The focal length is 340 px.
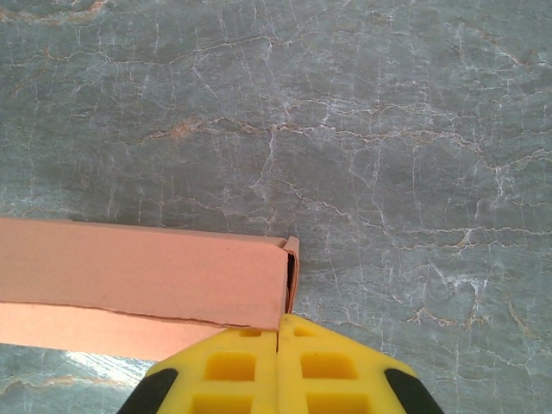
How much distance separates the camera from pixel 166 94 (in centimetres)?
23.0

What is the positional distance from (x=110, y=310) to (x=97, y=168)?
0.17 meters

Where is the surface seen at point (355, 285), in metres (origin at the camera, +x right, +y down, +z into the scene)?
(0.048, 0.051, 0.211)

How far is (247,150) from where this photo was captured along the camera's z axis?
8.79 inches

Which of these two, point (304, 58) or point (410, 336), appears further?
point (304, 58)

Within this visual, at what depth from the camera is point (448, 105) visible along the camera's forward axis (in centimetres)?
21.9

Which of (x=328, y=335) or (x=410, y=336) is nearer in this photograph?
(x=328, y=335)

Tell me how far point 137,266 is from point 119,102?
17.3 centimetres

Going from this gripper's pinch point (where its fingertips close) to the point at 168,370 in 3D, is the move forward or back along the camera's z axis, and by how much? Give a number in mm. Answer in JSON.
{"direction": "back", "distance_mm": 29}

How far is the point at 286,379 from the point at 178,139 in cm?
19.5

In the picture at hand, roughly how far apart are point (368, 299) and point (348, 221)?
1.98 inches

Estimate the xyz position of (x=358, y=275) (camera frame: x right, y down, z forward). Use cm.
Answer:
(5.0, 4.5, 21.2)

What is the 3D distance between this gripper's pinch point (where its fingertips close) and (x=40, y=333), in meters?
0.07

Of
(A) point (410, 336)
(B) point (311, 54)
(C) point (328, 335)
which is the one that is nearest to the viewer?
(C) point (328, 335)

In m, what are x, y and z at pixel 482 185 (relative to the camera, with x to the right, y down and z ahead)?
(0.129, -0.012, 0.213)

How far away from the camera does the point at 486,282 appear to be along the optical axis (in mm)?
207

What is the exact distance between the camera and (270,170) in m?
0.22

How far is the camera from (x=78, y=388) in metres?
0.21

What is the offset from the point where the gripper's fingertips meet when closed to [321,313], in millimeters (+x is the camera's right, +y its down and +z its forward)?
(26, 33, 117)

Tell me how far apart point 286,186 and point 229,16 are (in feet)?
0.41

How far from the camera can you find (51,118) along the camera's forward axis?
9.17 inches

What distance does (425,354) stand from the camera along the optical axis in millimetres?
205

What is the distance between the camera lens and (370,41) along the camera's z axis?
226 mm

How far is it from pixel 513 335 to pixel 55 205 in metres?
0.31

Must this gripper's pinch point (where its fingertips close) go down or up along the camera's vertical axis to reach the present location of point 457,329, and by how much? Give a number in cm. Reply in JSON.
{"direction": "down", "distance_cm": 4.2}

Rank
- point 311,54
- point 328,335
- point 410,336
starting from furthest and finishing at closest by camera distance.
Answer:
1. point 311,54
2. point 410,336
3. point 328,335

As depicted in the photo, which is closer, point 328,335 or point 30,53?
point 328,335
